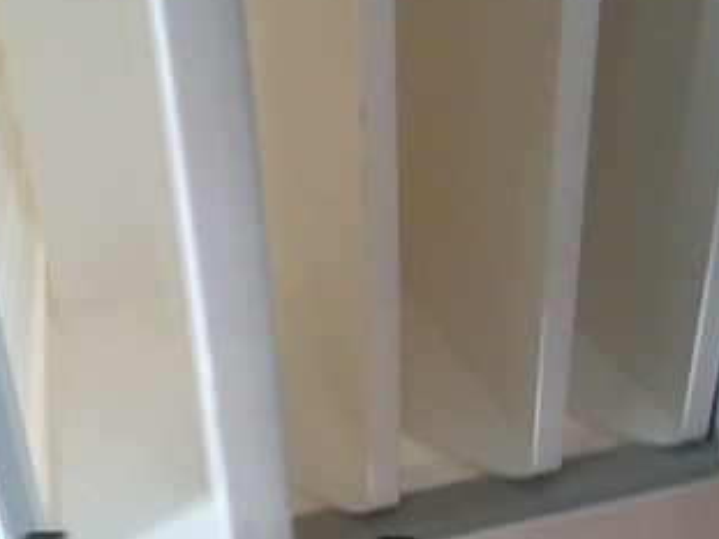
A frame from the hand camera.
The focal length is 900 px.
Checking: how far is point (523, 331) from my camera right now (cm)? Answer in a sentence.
In this image, the depth of point (523, 331) is roughly 34.6 cm.
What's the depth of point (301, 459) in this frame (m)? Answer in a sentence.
Point (301, 459) is at a depth of 0.362 m.
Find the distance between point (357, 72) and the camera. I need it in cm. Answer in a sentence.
Point (357, 72) is at a depth of 27.1 cm.
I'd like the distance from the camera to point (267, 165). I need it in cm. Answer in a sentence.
Seen from the camera, point (267, 165) lies at a depth of 33.4 cm.
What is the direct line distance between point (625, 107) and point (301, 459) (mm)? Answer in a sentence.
A string stretched from point (625, 107) to point (301, 459) would measure 186 mm.
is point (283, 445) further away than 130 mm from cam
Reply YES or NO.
YES
